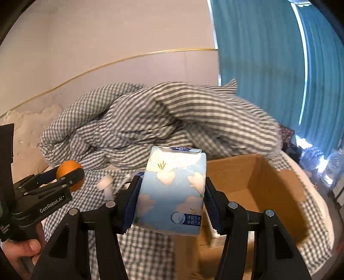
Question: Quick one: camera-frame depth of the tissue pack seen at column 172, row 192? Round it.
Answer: 4 inches

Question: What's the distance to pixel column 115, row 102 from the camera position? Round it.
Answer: 22 inches

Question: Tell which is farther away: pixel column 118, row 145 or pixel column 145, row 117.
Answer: pixel column 118, row 145

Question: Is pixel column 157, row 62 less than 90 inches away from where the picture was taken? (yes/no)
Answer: yes

